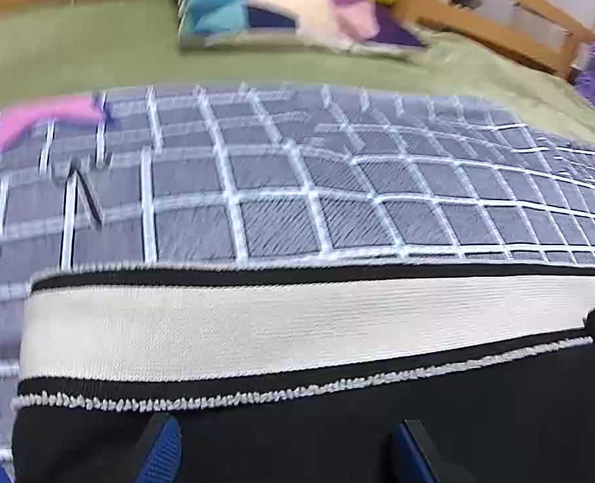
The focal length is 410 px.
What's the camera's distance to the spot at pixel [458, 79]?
62.4 cm from the camera.
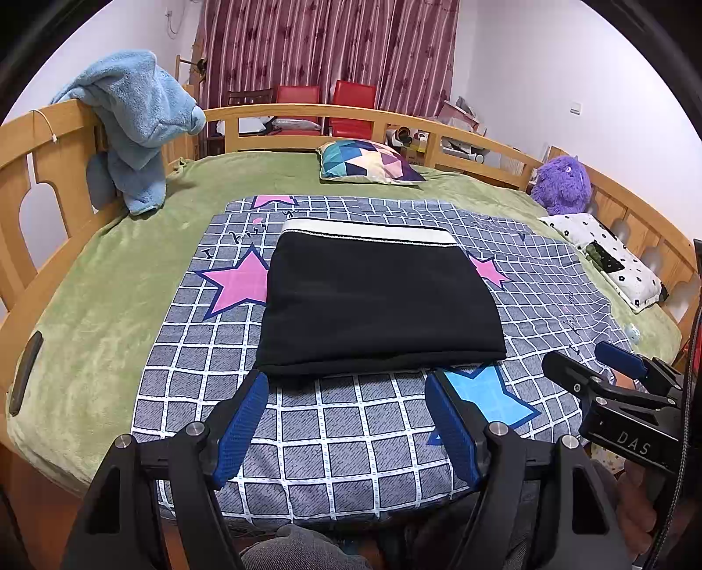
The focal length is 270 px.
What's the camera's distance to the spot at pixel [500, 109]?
151.3 cm from the camera.
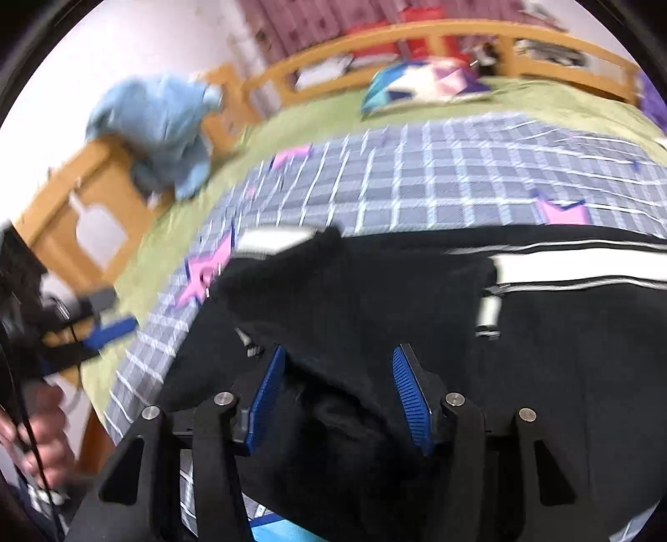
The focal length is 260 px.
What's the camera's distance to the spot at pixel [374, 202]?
30.5 cm from the camera.
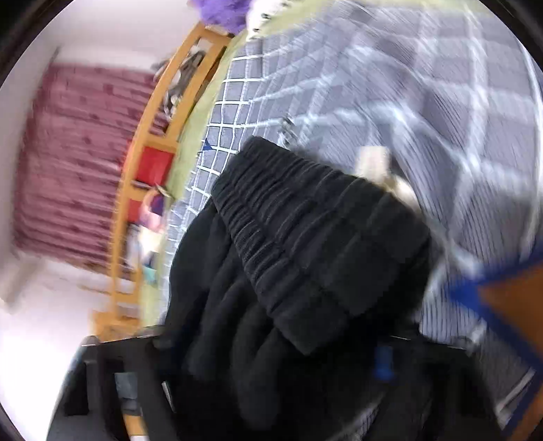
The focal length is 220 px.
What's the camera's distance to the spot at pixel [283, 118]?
20.7 cm from the camera.
